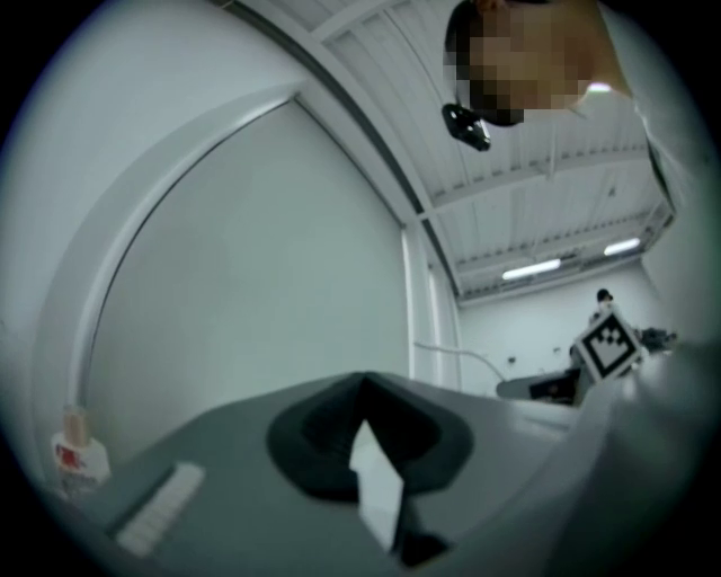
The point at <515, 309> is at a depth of 10.8 ft.
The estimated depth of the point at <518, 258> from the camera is 7.5 ft.
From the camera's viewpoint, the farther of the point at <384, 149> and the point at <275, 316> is the point at <384, 149>.
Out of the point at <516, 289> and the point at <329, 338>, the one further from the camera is the point at <516, 289>.
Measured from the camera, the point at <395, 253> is 4.6 ft away.
